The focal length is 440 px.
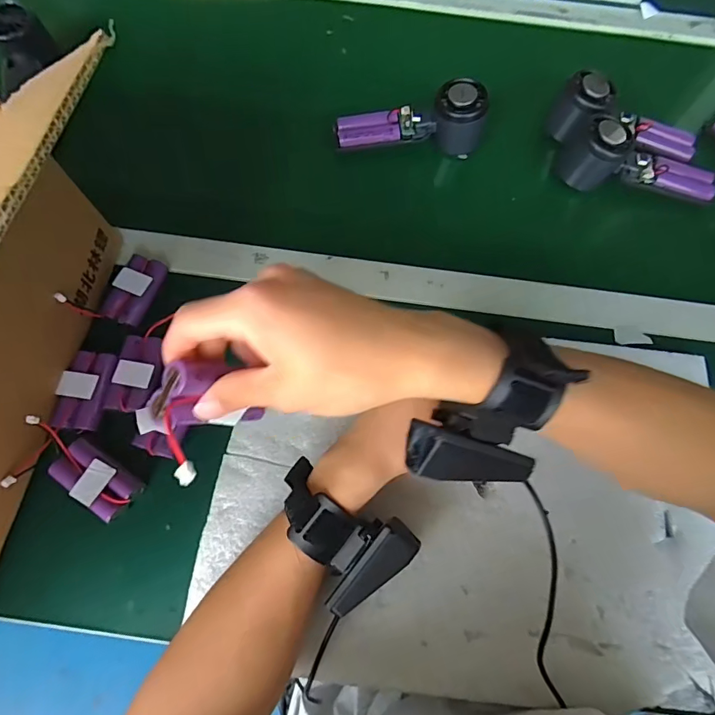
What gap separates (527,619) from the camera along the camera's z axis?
12.23 inches

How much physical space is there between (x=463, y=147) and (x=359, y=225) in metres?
0.199

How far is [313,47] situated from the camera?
58.8 cm

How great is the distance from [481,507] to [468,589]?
0.059 m

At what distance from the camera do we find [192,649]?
0.267 meters

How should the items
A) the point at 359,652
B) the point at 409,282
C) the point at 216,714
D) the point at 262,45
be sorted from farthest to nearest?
the point at 262,45 → the point at 409,282 → the point at 359,652 → the point at 216,714

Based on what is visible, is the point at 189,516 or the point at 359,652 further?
the point at 189,516

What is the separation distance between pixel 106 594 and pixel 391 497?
22.4cm

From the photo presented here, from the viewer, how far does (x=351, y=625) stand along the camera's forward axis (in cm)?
31.4

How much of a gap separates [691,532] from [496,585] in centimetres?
16.1

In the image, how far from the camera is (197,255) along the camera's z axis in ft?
1.429

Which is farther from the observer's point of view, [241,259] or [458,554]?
[241,259]

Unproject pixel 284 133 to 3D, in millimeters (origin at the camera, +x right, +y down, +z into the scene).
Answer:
(-102, -318, 621)

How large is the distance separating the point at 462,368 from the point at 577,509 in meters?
0.210

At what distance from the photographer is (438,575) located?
12.82 inches

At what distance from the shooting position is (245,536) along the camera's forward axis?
334 mm

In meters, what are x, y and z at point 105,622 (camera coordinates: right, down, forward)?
(-0.183, 0.192, 0.323)

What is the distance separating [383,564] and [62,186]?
378 millimetres

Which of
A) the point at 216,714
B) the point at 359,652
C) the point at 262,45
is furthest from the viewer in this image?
the point at 262,45

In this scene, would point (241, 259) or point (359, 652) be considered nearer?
point (359, 652)

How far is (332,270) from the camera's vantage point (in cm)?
42.6

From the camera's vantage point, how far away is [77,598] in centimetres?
32.8

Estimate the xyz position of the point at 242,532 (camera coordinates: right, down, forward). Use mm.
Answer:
(-87, 133, 335)
